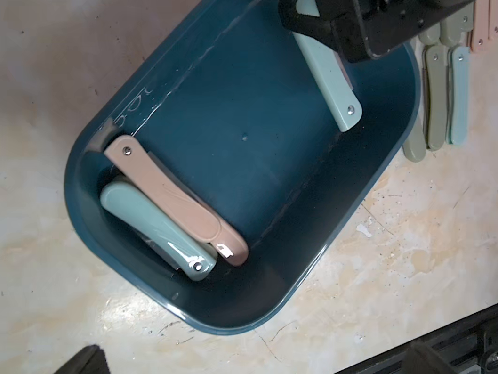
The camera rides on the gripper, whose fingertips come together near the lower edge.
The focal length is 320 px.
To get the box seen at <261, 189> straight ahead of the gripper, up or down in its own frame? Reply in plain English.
The gripper should go down.
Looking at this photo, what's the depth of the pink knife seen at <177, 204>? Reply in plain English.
That's 22.5 cm.
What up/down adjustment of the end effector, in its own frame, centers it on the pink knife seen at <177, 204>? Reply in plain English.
It's 2.2 cm down in the gripper's frame.
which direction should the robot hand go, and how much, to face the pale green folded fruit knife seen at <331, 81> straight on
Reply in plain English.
Translate 5.8 cm right and 5.1 cm up.
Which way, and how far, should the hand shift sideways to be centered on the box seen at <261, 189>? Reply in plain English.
Around 1.0 cm right.
